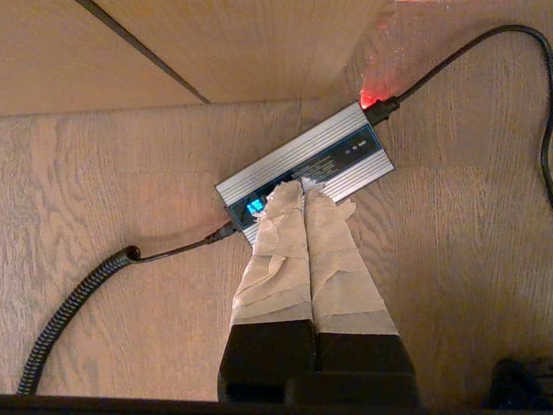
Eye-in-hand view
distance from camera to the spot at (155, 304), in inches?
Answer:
Maybe 22.4 in.
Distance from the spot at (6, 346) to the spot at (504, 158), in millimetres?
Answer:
Approximately 816 mm.
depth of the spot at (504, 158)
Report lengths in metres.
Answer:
I'd say 0.547 m.
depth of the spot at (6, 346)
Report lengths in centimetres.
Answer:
Maybe 57.8 cm.
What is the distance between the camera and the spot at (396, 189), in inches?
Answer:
The camera is 21.7 in from the spot at (396, 189).
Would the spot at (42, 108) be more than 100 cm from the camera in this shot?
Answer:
No
